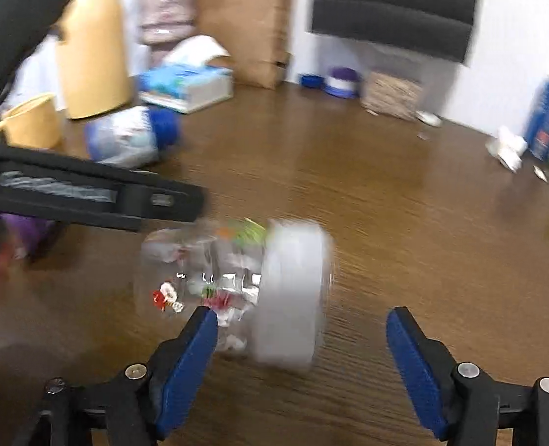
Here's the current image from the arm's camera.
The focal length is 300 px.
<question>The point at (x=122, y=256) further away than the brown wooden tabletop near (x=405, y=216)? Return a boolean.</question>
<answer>False</answer>
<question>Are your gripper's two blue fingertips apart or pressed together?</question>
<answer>They are apart, with a wide gap between them.</answer>
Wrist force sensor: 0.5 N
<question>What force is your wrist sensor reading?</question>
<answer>0.5 N</answer>
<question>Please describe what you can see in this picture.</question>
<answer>Blue-tipped gripper fingers are over a brown wooden table, with a blurry clear and whitish object near them and an assortment of containers and other items further back.</answer>
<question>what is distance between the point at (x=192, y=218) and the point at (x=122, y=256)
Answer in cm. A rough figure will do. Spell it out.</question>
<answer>Ten centimetres.</answer>
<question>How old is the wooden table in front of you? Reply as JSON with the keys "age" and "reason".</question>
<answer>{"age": null, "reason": "The table's age can't be told from a photo."}</answer>
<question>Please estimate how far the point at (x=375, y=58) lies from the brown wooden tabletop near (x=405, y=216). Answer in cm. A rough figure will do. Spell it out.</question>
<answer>Thirty-two centimetres.</answer>
